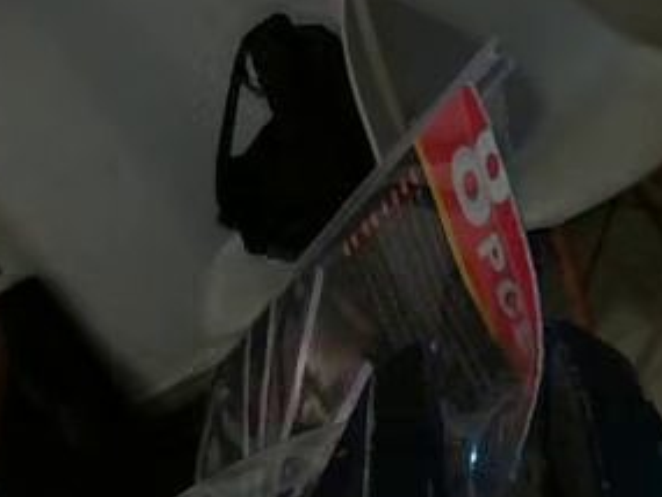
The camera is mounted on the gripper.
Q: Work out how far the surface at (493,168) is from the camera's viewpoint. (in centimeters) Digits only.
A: 10.4
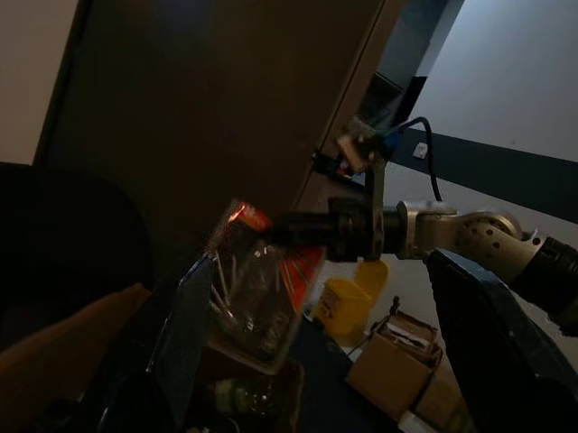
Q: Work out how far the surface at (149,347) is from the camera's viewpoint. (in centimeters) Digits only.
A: 6.8
